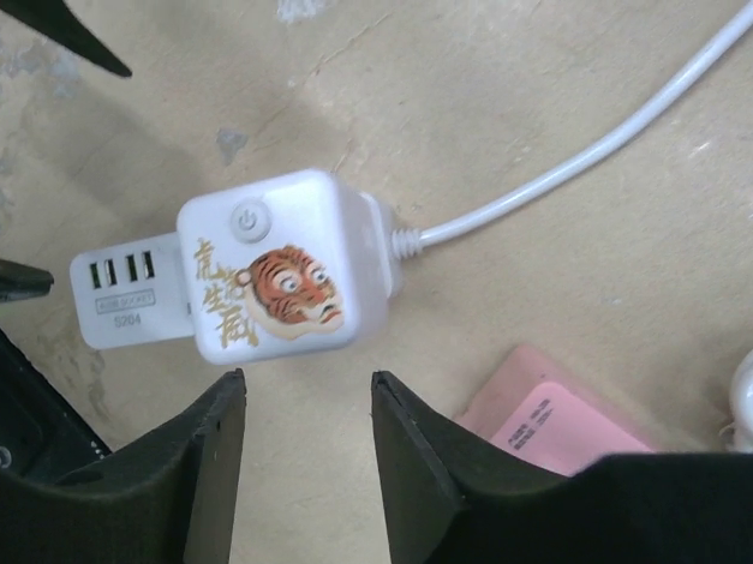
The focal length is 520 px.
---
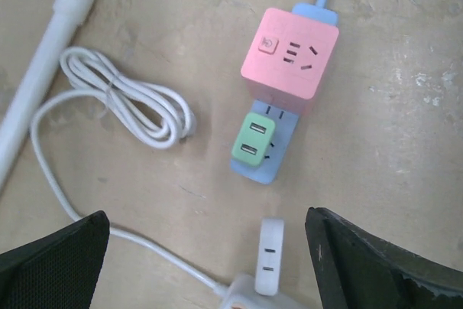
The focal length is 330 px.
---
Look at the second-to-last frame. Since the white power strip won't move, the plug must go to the left in the image to meet it.
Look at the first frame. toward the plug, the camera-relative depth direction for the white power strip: closer
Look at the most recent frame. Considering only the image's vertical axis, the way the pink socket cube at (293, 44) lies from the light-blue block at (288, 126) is up.
